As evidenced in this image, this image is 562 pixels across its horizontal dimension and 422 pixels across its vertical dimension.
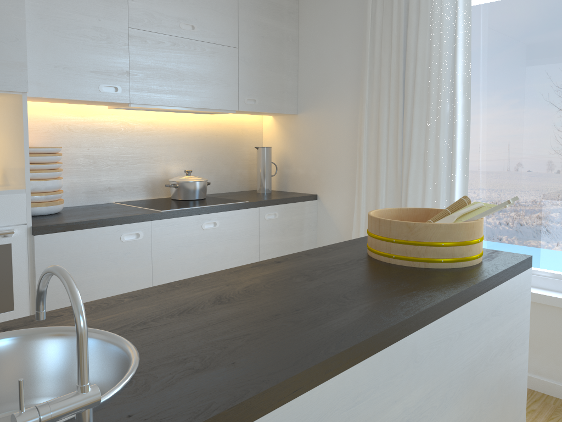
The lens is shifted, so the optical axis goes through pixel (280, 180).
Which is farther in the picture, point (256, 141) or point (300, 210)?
point (256, 141)

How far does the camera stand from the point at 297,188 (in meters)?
3.77

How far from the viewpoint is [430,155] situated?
2872 mm

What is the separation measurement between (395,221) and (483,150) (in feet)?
5.27

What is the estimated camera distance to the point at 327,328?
0.99 meters

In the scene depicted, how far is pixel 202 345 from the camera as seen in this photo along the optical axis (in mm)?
907

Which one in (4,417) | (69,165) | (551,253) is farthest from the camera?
(69,165)

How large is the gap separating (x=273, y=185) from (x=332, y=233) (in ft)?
2.27

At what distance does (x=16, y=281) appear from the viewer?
2176 mm

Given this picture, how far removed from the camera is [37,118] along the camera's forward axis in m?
2.74

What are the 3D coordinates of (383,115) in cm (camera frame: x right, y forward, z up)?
(65, 310, 42)

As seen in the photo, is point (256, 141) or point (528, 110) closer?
point (528, 110)

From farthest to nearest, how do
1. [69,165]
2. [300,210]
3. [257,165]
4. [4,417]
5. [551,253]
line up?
[257,165], [300,210], [69,165], [551,253], [4,417]

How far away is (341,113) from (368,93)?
0.97 feet

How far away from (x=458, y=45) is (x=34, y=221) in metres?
2.44

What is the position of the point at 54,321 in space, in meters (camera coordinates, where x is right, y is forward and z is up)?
(-0.48, 1.03, -0.30)

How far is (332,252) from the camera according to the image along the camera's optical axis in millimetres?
1686

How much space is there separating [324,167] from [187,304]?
8.27 feet

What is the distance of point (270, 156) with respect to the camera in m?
3.73

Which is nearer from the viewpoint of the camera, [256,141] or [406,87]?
[406,87]

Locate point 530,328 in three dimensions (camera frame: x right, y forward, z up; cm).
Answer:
(135, 263, -80)

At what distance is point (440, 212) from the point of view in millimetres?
1718

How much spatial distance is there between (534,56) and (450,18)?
0.50 m
